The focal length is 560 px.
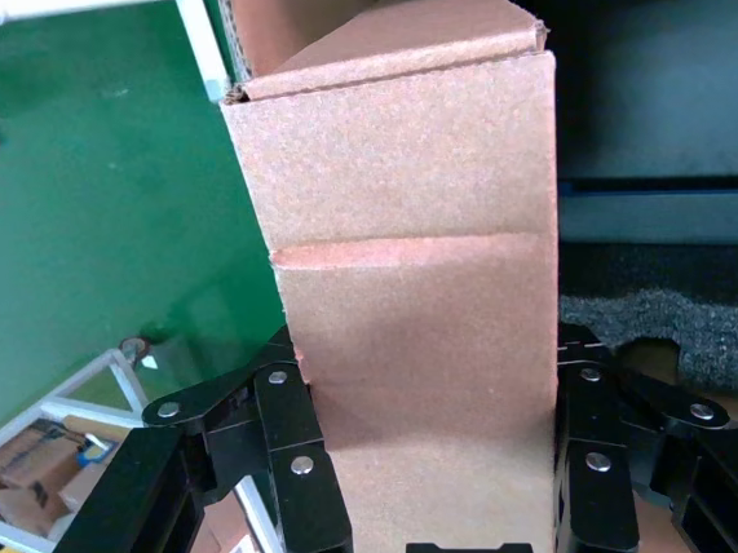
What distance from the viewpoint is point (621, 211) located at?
1.352 ft

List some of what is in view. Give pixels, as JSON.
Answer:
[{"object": "small cardboard box", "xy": [414, 273]}]

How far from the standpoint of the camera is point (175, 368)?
205.5cm

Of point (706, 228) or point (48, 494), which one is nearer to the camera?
point (706, 228)

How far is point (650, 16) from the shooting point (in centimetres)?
36.4

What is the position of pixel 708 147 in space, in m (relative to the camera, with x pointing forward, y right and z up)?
(0.381, 0.237, 0.090)

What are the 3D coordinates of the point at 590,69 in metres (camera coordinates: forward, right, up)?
(0.395, 0.157, 0.147)

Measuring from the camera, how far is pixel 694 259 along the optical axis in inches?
15.01

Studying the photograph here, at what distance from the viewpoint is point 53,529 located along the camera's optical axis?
1.378m

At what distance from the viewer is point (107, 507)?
91mm

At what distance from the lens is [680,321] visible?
1.184ft

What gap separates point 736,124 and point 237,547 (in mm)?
1350

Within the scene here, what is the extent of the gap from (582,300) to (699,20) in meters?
0.194

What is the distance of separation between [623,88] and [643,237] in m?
0.108

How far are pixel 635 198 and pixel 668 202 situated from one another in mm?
23

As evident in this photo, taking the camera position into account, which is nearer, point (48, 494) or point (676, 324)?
point (676, 324)

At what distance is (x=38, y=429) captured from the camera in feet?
5.226
